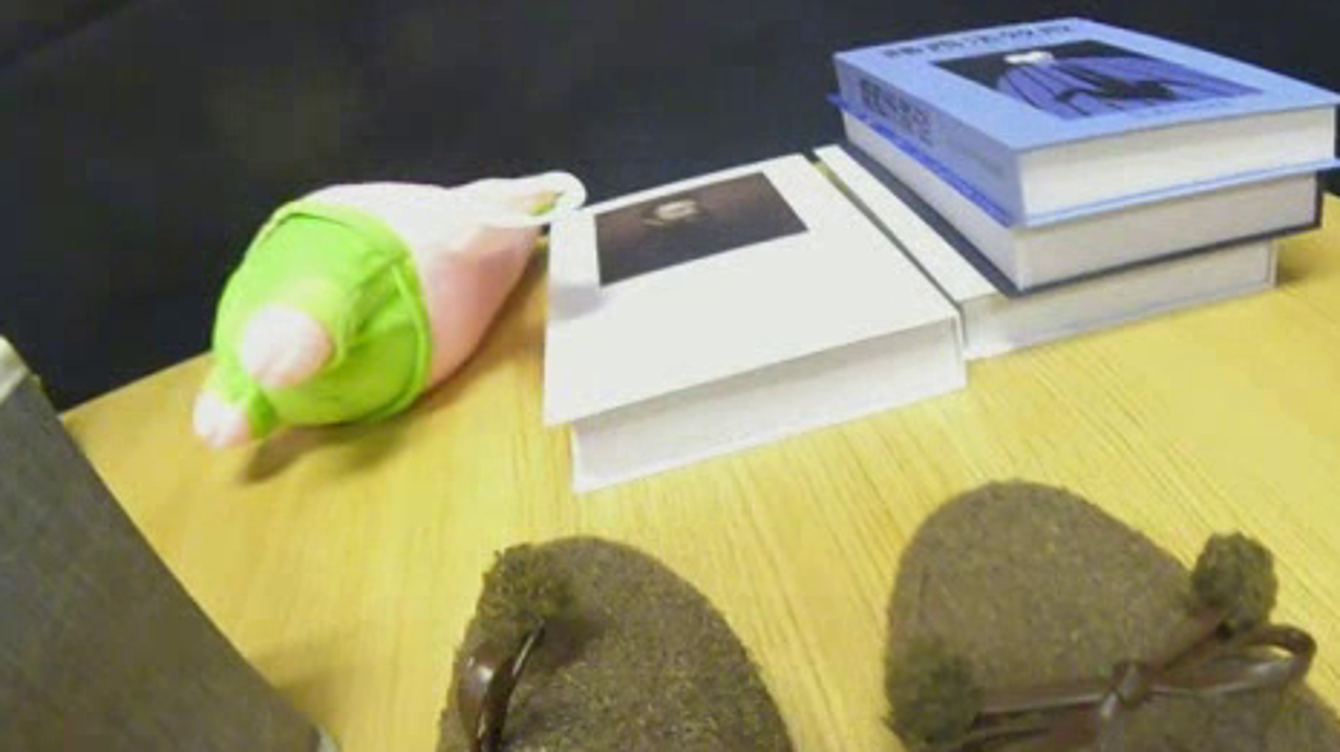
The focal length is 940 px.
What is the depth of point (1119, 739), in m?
0.145
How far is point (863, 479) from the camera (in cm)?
33.7
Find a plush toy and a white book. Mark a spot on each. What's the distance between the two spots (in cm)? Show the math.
Plush toy: at (376, 275), depth: about 38.7 cm
White book: at (747, 324), depth: about 38.3 cm
Offset in the image plane: about 17.1 cm
Depth offset = 38.7 - 38.3 = 0.4 cm
Distance = sqrt(offset in the image plane^2 + depth offset^2) = sqrt(17.1^2 + 0.4^2) = 17.1 cm
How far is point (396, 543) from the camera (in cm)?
36.7
